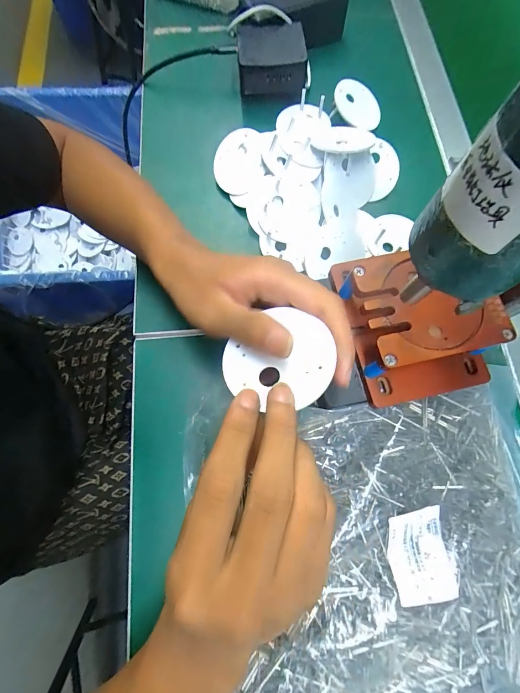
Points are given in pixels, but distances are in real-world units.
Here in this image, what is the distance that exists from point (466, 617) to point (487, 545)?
4.9cm

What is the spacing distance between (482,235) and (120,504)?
0.451m

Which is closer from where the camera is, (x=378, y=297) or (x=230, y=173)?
(x=378, y=297)

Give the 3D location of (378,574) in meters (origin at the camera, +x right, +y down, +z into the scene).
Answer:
(0.080, 0.155, 0.223)

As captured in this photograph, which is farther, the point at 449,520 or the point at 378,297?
the point at 449,520

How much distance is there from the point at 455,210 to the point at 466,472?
8.73 inches

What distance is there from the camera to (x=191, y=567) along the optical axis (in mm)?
128

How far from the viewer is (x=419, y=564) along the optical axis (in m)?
0.221

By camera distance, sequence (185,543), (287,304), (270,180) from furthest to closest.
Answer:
(270,180)
(287,304)
(185,543)

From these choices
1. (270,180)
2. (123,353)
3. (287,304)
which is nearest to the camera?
(287,304)

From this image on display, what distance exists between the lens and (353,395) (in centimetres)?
23.3

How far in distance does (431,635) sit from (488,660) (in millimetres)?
44

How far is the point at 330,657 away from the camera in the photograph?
21.5 cm

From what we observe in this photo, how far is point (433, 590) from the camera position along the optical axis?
215 millimetres

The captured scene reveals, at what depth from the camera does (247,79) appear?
1.205 ft

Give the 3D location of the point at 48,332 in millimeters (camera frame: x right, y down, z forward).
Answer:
(-265, -17, 411)

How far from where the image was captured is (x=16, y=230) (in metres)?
0.714

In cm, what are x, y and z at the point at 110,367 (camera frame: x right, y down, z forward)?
(-18.2, 2.5, 39.9)

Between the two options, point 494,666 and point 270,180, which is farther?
point 270,180

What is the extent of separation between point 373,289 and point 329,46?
359mm

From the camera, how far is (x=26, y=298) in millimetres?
537

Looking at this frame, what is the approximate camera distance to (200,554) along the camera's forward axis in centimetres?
12.8

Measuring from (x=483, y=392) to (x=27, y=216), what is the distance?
882 millimetres
